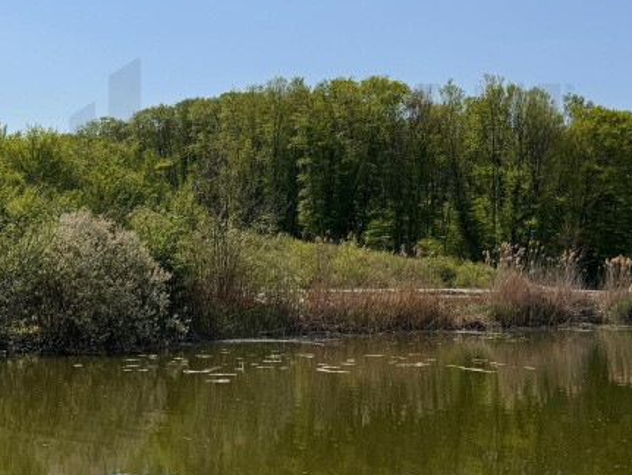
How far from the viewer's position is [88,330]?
21389mm

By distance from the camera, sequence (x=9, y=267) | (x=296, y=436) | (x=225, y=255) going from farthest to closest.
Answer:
(x=225, y=255) > (x=9, y=267) > (x=296, y=436)

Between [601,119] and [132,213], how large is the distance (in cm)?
3503

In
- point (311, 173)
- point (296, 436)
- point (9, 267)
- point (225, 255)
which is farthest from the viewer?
point (311, 173)

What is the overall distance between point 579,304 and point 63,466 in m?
25.3

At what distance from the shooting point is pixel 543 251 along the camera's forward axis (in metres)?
47.7

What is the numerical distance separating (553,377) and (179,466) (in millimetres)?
10281

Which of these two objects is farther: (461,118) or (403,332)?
(461,118)

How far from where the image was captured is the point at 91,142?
44.1 meters

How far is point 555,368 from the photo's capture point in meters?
20.3

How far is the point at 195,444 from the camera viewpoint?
11.6m

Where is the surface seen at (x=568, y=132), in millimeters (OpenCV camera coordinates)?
(13821, -5775, 51867)

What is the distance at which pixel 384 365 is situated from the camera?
20062mm

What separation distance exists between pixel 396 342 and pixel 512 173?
1048 inches

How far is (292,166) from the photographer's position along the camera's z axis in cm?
5218

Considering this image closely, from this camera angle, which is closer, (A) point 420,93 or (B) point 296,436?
(B) point 296,436

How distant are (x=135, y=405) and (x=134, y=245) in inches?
305

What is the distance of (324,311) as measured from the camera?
86.0 feet

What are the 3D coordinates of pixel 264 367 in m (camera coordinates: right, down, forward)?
(-1.03, 2.60, 19.28)

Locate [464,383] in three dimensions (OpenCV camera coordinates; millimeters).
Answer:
(2707, 2650, 17592)

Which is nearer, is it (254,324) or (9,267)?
(9,267)

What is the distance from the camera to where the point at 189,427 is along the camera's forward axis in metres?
12.7

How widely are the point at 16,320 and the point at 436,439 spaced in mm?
11836
